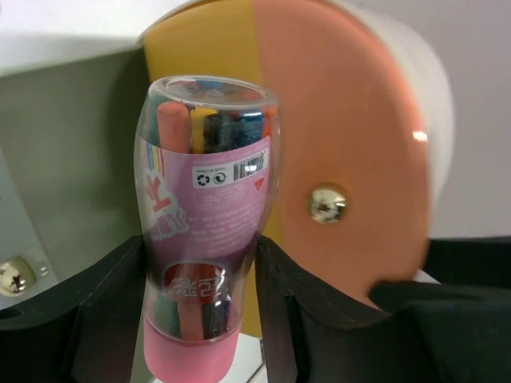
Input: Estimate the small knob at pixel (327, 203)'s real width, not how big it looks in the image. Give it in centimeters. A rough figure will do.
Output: 2
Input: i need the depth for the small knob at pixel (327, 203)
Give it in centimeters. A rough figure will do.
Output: 19
